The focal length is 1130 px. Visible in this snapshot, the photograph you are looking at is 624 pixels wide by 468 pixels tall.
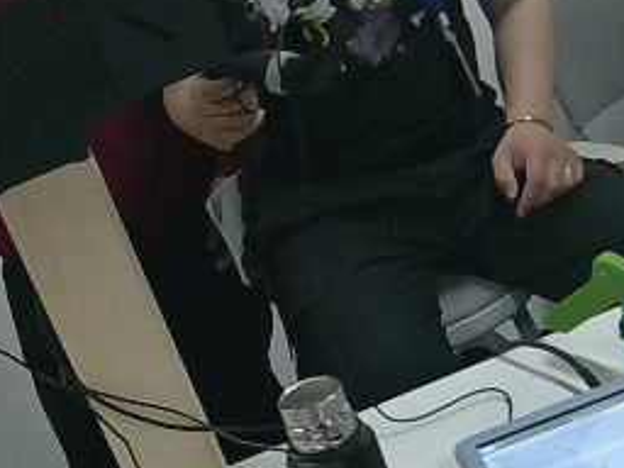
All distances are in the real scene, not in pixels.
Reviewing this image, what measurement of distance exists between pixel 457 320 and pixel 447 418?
0.992ft

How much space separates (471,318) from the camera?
146.8 centimetres

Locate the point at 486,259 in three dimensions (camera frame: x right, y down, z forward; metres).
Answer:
(0.221, 0.034, 1.489)

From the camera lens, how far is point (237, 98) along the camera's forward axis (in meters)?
1.239

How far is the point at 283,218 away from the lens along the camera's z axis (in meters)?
1.508

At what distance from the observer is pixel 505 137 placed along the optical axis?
148.4 centimetres

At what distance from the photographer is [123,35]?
99.4 centimetres

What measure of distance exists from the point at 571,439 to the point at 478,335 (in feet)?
1.549

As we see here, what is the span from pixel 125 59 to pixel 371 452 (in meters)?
0.413

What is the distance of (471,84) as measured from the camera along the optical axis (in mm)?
1543

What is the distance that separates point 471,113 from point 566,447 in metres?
0.637

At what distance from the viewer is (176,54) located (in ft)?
3.307

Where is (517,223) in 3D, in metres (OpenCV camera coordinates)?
(0.253, -0.012, 1.453)

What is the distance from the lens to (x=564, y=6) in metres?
2.230

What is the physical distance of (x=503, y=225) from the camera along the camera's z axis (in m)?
1.464

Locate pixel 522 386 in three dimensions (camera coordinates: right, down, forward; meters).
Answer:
(0.214, 0.156, 1.179)
